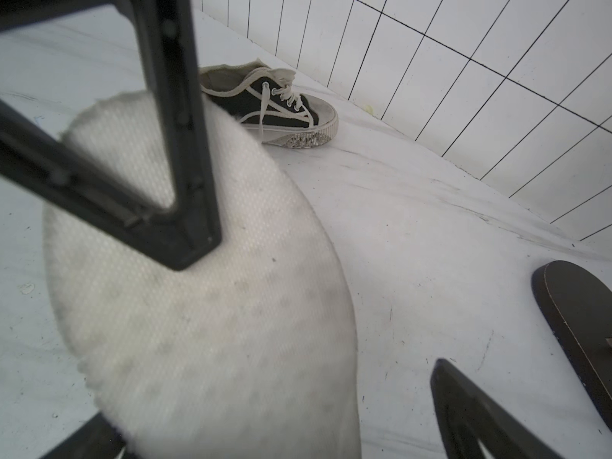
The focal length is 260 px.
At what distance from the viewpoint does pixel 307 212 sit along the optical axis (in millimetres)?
82

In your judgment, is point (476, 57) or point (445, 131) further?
point (445, 131)

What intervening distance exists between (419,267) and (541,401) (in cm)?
17.1

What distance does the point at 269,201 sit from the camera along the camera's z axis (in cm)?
7.8

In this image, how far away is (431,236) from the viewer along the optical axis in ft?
1.223

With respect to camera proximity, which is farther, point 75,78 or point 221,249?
point 75,78

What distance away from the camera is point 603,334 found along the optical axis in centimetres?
32.4

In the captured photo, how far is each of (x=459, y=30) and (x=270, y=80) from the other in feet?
0.962

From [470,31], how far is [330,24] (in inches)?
8.82

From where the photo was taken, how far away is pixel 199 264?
69mm

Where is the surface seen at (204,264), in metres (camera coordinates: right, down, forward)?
(-0.028, 0.009, 0.070)

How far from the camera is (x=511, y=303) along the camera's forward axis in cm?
34.0

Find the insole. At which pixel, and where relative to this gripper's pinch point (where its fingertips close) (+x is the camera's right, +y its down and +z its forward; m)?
(201, 318), offset (-0.026, -0.028, -0.027)

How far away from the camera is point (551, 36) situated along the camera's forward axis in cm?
34.2

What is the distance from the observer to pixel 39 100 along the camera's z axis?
1.054ft

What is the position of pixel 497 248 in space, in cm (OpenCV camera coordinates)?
(29.0, 2.6, 39.6)

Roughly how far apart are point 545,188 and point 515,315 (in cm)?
24.3

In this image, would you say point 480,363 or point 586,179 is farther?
point 586,179
